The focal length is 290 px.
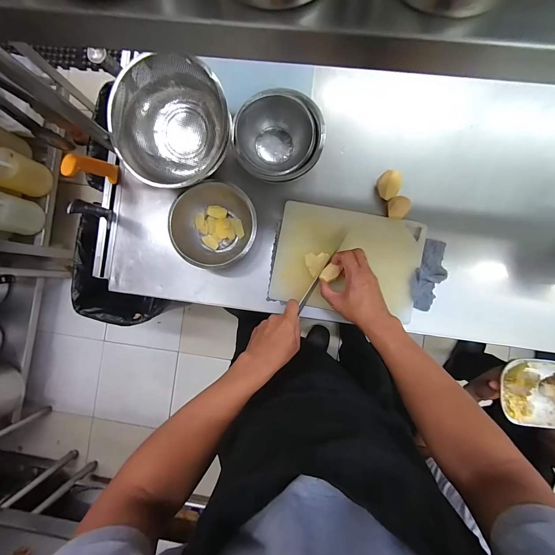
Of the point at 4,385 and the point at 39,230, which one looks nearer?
the point at 4,385

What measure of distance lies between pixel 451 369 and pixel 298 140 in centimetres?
137.2

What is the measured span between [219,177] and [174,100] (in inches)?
6.58

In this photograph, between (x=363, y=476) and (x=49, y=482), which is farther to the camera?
(x=49, y=482)

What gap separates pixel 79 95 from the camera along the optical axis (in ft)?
4.665

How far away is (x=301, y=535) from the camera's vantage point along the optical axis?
0.236 m

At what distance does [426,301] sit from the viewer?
0.578 m

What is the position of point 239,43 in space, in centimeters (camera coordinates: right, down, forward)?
(-9.5, -59.0, 72.0)

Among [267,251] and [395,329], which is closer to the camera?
[395,329]

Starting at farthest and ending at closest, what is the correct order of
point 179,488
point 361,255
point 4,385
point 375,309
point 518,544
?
1. point 4,385
2. point 361,255
3. point 375,309
4. point 179,488
5. point 518,544

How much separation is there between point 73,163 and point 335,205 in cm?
50.0

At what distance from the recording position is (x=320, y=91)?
2.022 feet

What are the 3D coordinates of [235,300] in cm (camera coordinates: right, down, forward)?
(-9.2, 5.0, 62.6)

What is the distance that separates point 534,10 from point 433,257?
0.401 metres

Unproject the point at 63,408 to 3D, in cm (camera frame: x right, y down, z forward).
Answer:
(-112.6, 68.9, 150.7)

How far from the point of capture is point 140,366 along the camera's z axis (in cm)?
153.8

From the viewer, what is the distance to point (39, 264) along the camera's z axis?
1.560 meters

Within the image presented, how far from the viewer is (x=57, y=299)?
1546 mm

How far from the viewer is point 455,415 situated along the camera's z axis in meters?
0.371

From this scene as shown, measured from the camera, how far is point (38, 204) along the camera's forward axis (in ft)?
4.240

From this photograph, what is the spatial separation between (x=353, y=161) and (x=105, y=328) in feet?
4.971

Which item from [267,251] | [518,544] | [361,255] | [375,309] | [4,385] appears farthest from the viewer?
[4,385]

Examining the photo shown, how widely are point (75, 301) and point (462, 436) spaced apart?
114.8cm
